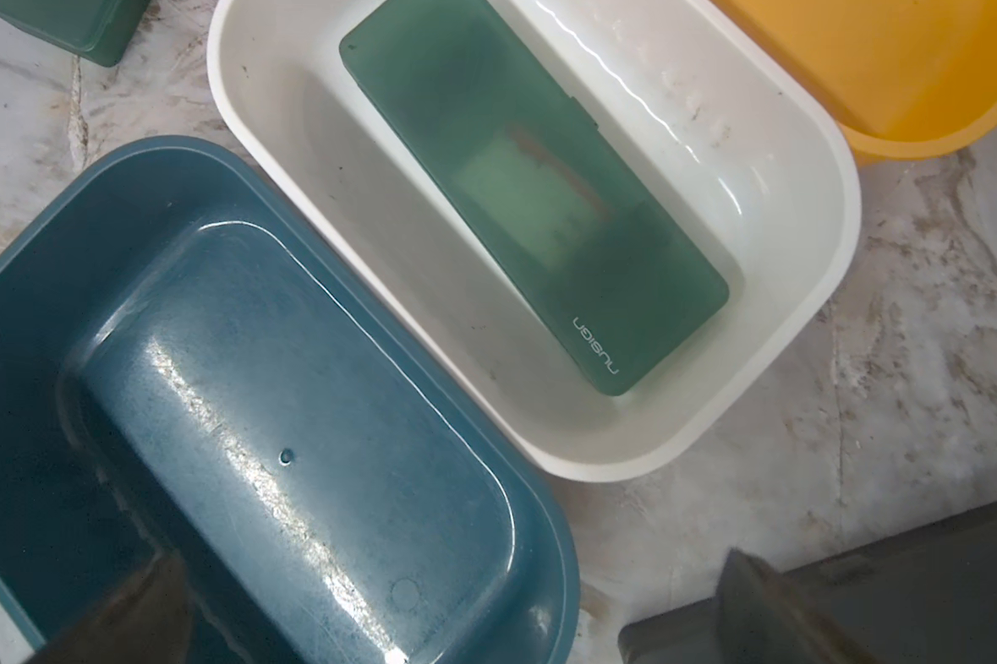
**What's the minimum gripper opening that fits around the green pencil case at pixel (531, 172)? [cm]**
about 7.1 cm

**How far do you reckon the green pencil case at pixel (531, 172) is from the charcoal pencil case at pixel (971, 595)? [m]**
about 0.234 m

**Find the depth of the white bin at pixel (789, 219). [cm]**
about 22.9 cm

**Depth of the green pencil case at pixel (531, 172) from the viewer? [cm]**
about 25.6 cm

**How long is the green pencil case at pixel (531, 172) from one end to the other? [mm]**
about 194 mm

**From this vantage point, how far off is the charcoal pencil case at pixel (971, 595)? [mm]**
about 222 mm

